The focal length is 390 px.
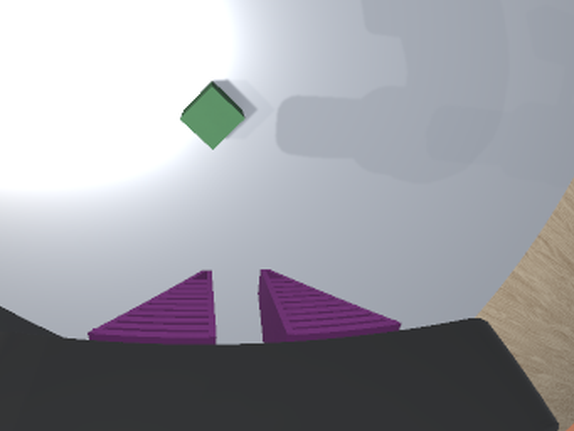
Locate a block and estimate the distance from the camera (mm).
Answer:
(212, 115), 301 mm

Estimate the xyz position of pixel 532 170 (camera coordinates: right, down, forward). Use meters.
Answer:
(0.319, -0.047, 0.432)

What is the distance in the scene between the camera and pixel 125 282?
0.405 m

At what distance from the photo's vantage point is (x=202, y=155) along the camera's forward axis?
1.162 ft

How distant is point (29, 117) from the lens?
30.4 centimetres

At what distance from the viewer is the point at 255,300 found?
44.2cm

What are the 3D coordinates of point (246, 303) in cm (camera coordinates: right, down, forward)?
(-4.5, 10.3, 44.3)

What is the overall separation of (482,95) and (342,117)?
0.166 meters

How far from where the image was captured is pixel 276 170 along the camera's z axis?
37.4 cm

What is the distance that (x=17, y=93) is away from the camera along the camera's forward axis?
0.292 meters

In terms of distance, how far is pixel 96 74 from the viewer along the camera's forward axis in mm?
301

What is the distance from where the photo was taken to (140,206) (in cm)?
36.7
